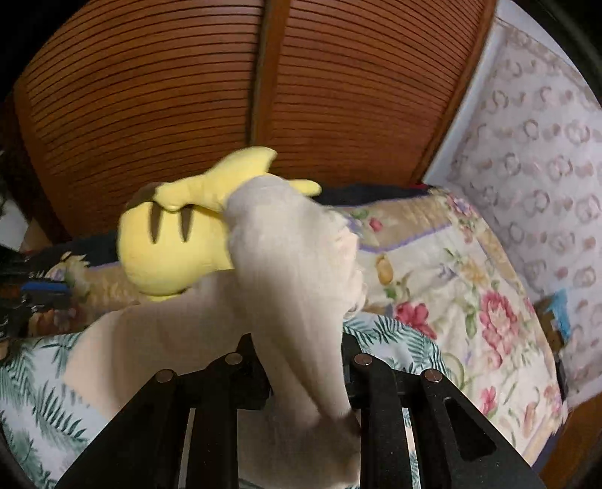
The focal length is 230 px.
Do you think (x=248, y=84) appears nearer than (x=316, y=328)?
No

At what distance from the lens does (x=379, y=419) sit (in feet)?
0.16

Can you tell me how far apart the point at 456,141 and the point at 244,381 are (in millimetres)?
1942

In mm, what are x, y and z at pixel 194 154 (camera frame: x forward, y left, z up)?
(561, 298, 283)

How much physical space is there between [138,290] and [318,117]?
632 millimetres

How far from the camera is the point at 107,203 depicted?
1.754 feet

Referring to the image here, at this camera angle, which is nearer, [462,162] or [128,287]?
[128,287]

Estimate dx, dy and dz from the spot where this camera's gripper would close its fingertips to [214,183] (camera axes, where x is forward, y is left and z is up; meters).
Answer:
(0.265, 0.159, 0.167)

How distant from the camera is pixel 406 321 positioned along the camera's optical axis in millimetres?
524

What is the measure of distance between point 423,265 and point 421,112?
530 millimetres

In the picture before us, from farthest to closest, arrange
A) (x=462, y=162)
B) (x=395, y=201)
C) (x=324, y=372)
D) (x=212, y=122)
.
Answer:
(x=462, y=162) > (x=395, y=201) > (x=212, y=122) > (x=324, y=372)

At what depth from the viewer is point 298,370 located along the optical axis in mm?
72

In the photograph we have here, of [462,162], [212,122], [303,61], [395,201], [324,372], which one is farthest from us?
[462,162]

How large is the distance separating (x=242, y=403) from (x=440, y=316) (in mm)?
643

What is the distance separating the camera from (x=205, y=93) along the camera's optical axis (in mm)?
435

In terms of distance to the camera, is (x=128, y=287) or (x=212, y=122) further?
(x=212, y=122)

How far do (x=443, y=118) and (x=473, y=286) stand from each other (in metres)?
0.63

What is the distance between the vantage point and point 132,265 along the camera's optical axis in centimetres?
37.0

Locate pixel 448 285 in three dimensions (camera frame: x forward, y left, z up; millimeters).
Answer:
(620, -460, -95)

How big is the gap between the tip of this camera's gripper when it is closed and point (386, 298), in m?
0.47

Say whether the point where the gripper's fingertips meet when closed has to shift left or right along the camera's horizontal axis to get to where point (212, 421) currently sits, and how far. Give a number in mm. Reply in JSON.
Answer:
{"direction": "left", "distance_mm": 25}

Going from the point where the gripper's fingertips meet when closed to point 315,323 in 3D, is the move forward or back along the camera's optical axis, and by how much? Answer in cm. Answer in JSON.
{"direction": "back", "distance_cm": 5.2}

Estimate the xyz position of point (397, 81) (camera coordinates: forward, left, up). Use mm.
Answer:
(510, -290, 518)

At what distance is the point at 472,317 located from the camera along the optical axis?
57.2 cm

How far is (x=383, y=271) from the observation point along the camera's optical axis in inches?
22.99

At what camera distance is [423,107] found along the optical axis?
603mm

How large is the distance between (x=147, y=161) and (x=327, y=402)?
69.4 cm
